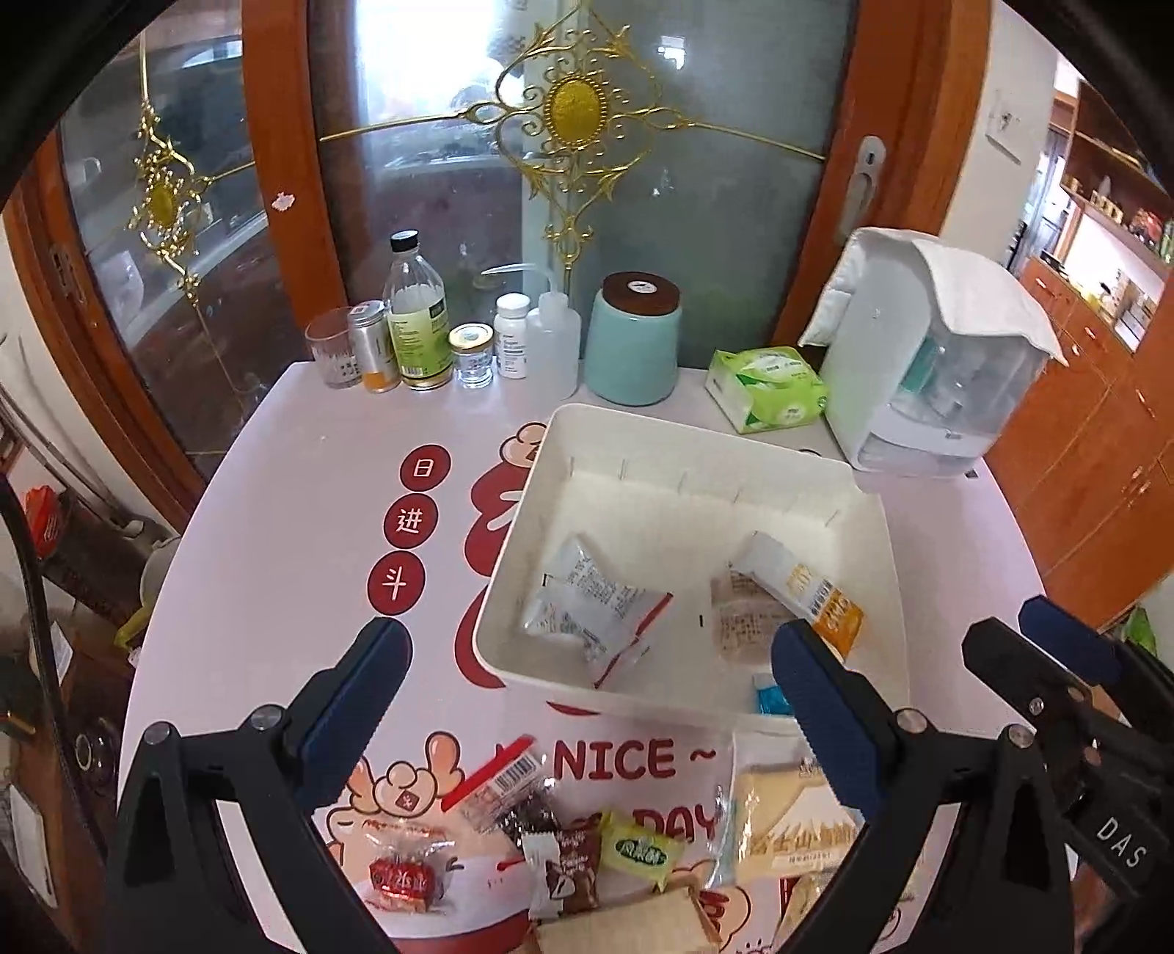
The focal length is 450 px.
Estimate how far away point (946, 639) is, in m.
0.356
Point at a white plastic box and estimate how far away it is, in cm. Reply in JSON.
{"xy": [666, 501], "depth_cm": 44.4}
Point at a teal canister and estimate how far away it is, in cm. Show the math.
Pixel: (629, 362)
Edges: (588, 336), (678, 341)
Size in pixels = √((678 − 588)² + (341 − 336)²) = 90 px
True size ≈ 10.1 cm
Distance = focal length × true size ÷ size in pixels = 450 × 10.1 ÷ 90 = 50.5 cm
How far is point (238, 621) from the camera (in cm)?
33.0
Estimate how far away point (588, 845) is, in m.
0.237
